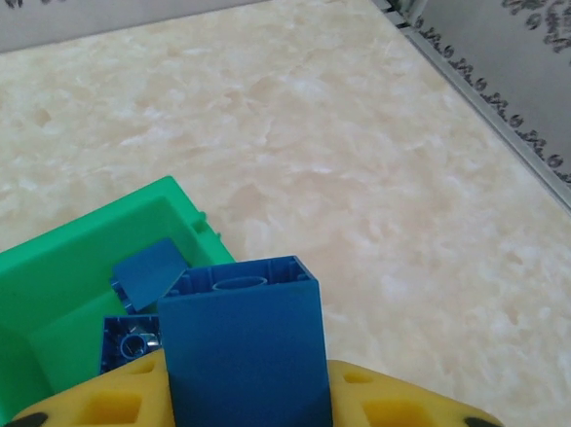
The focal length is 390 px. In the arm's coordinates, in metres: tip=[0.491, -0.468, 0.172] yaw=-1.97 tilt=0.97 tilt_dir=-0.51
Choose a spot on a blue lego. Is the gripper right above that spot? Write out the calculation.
Blue lego: at (245, 359)
Going straight down, the gripper lands at: (256, 376)
Gap right in the picture ≈ -0.006 m
Gap up in the picture ≈ 0.000 m
Picture right, in the arm's axes = (cos(yaw), sin(yaw)) = (cos(-1.97), sin(-1.97)) = (-0.389, -0.921)
Picture up, in the arm's axes = (-sin(yaw), cos(yaw)) = (0.921, -0.389)
Move = gap right × picture right + gap up × picture up = -0.006 × (-0.389, -0.921) + 0.000 × (0.921, -0.389) = (0.002, 0.006) m
Target = tip + move = (0.491, -0.468) + (0.002, 0.006) = (0.493, -0.462) m
Distance to move = √(0.002² + 0.006²) = 0.006 m
Lined up (within 0.02 m)? 0.006 < 0.02, so yes
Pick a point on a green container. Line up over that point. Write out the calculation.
Green container: at (40, 292)
Going straight down, the gripper lands at: (256, 376)
Gap right in the picture ≈ -0.095 m
Gap up in the picture ≈ 0.053 m
Picture right, in the arm's axes = (cos(yaw), sin(yaw)) = (cos(-1.97), sin(-1.97)) = (-0.389, -0.921)
Picture up, in the arm's axes = (-sin(yaw), cos(yaw)) = (0.921, -0.389)
Move = gap right × picture right + gap up × picture up = -0.095 × (-0.389, -0.921) + 0.053 × (0.921, -0.389) = (0.086, 0.067) m
Target = tip + move = (0.491, -0.468) + (0.086, 0.067) = (0.577, -0.401) m
Distance to move = √(0.086² + 0.067²) = 0.109 m
Lined up already (within 0.02 m)? 0.109 ≥ 0.02, so no
